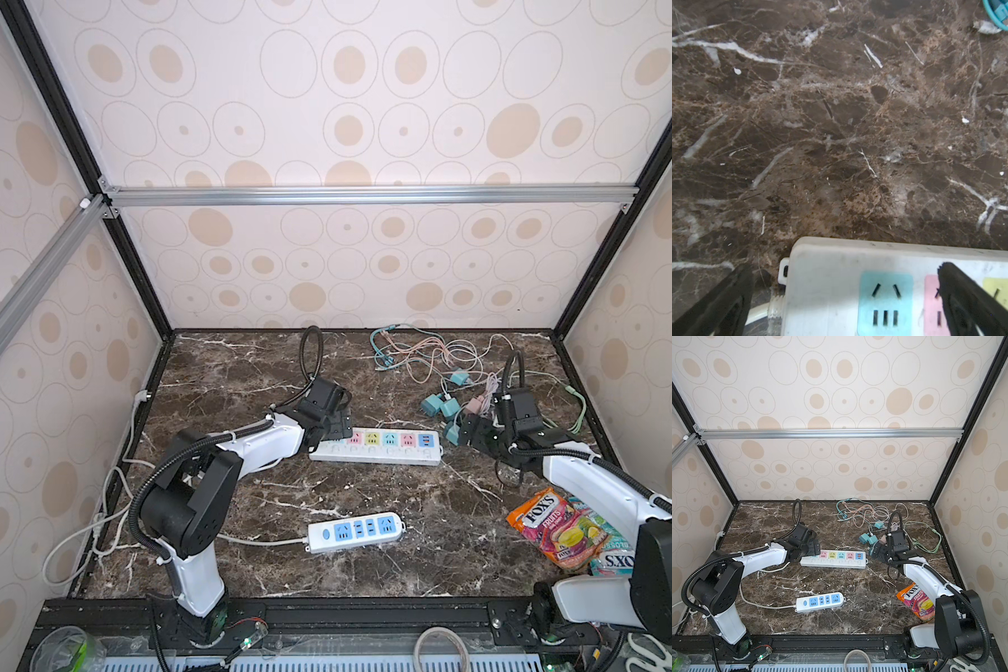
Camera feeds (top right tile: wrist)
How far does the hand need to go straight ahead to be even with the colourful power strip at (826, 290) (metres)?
0.008 metres along the approach axis.

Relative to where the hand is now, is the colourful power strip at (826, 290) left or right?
Easy: left.

